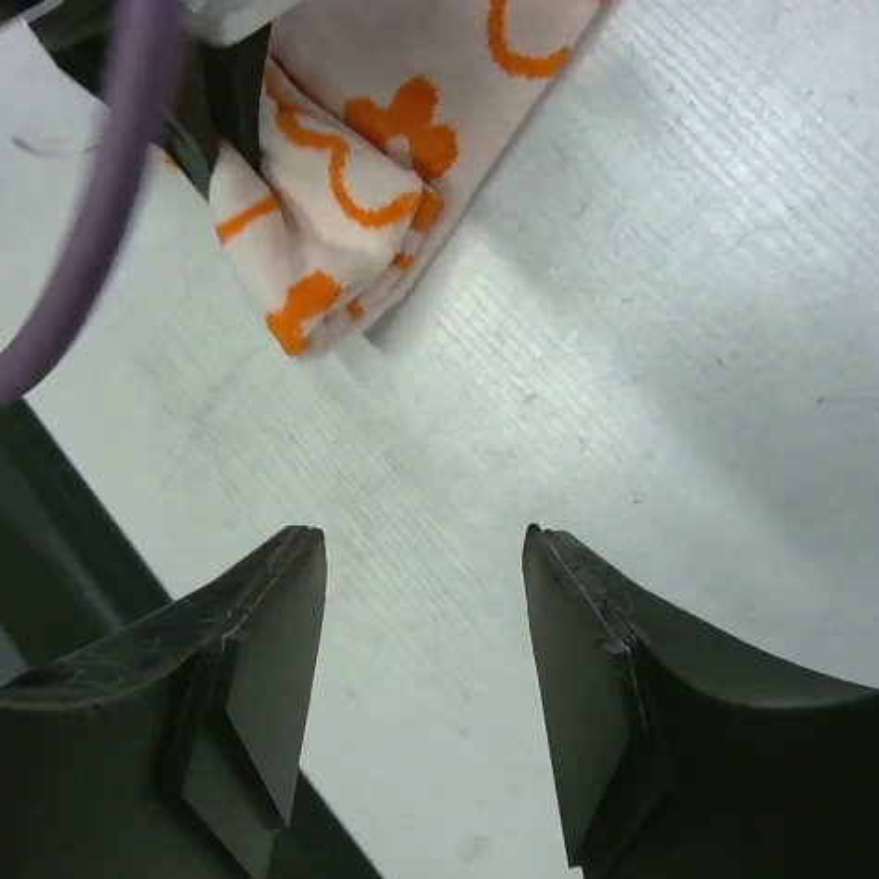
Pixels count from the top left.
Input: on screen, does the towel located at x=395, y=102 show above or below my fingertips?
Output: above
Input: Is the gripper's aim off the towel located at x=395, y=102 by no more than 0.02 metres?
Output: yes
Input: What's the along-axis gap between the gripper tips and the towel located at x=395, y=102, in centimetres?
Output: 19.2 centimetres
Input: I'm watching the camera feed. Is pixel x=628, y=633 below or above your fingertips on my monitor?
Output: below
